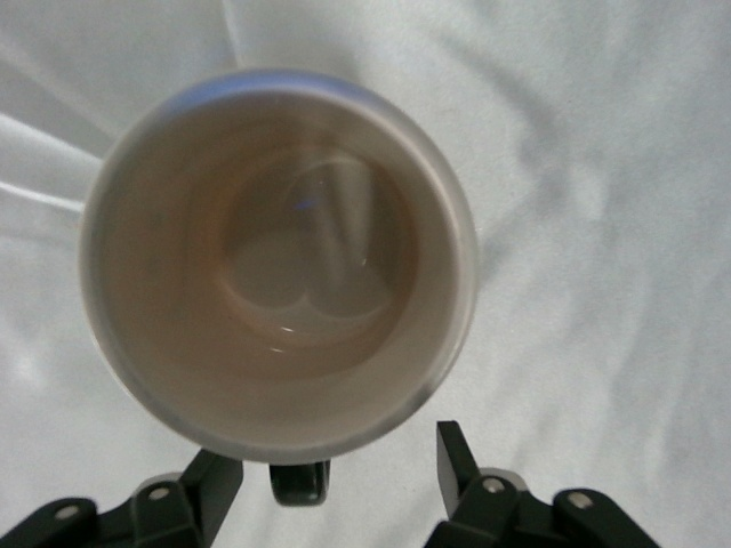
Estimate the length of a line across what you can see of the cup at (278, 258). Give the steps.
Physical size: about 9.4 cm
Edges: (278, 71), (278, 464)
Size in pixels = 464 - 71 = 393 px
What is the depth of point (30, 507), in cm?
20.1
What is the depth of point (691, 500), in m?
0.215
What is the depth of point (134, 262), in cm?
11.7
